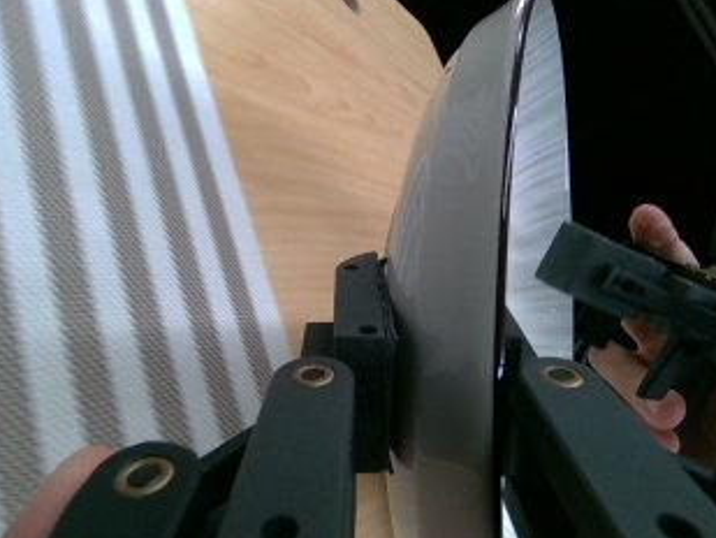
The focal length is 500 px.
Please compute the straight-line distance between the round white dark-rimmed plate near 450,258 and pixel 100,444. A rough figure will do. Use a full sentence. As the crow flies, the round white dark-rimmed plate near 450,258 to pixel 100,444 is 12cm.
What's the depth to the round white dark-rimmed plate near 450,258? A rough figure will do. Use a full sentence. The z-distance from the camera to the round white dark-rimmed plate near 450,258 is 8cm.
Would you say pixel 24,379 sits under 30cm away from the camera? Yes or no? yes
